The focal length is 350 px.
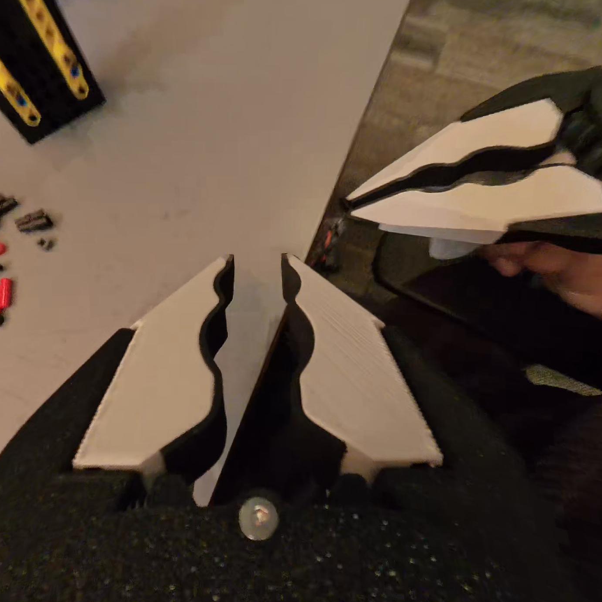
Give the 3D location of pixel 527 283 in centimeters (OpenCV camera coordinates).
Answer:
(16.6, -1.3, 28.5)

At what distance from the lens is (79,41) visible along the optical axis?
231 mm

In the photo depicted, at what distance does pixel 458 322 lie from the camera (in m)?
0.289

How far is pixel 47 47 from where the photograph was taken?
0.170 metres

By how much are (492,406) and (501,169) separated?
167mm

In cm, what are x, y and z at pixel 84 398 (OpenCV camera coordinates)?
(-4.6, 2.1, 7.0)

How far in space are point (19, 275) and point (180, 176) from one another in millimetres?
105

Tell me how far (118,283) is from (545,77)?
23.6cm

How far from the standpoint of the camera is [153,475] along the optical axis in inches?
2.39

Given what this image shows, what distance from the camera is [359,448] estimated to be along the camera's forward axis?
68 mm

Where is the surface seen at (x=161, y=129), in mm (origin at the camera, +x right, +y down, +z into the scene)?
(-90, -109, 213)

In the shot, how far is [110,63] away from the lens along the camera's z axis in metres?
0.227

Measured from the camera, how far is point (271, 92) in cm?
22.9

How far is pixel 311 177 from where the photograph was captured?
0.210 m

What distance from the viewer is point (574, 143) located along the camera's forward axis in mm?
181

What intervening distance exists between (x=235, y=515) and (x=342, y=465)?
25 mm
